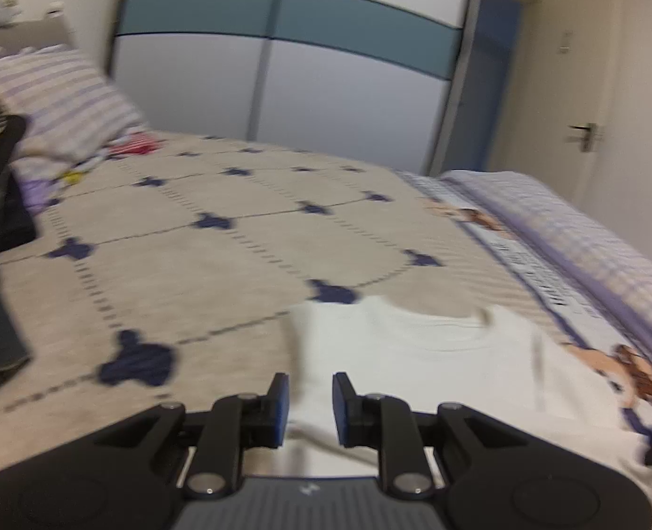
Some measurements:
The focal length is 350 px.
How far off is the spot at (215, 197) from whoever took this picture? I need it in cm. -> 56.7
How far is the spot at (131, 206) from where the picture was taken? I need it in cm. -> 47.5
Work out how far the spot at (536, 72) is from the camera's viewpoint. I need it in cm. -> 187.1
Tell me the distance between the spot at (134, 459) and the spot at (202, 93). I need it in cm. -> 168.9
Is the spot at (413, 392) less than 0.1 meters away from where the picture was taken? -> No
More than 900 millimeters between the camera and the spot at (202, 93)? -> Yes
